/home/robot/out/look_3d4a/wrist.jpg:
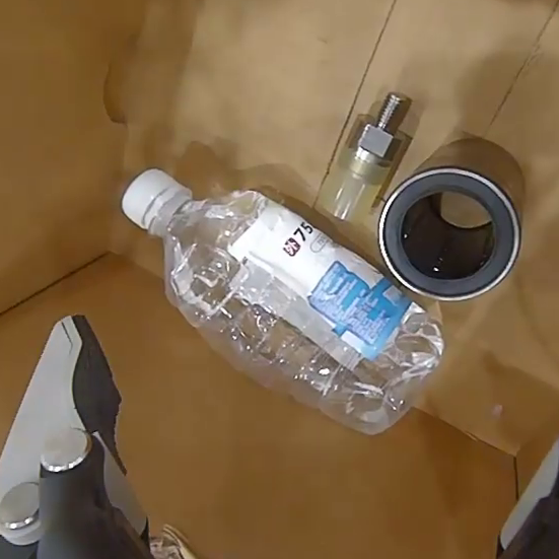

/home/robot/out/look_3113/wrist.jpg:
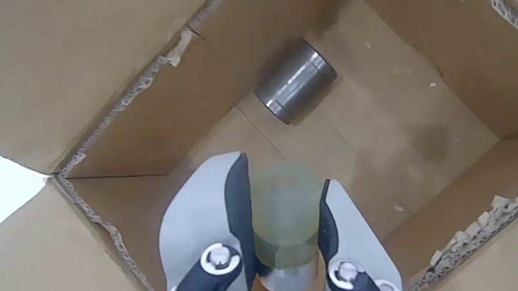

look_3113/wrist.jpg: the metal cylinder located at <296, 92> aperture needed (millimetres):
69
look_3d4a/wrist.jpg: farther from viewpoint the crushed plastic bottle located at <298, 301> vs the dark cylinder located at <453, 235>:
crushed plastic bottle
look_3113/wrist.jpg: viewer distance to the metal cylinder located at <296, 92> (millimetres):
325
